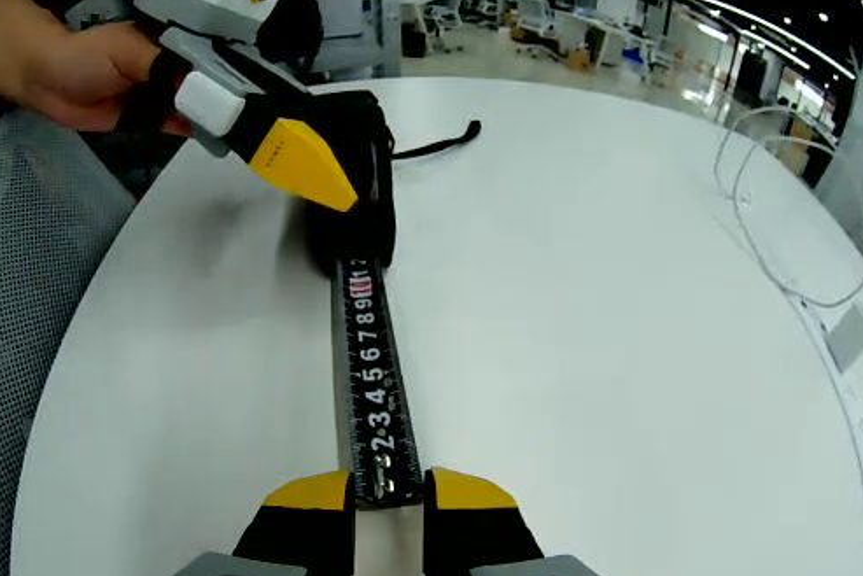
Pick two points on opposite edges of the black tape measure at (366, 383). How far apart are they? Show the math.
Physical span ≈ 2.2 cm
Edge pixels: (343, 387), (401, 378)
Apparent span = √((401 - 343)² + (387 - 378)²) = 59 px
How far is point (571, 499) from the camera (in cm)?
12.0
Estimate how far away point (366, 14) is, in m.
1.000
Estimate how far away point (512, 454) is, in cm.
13.7
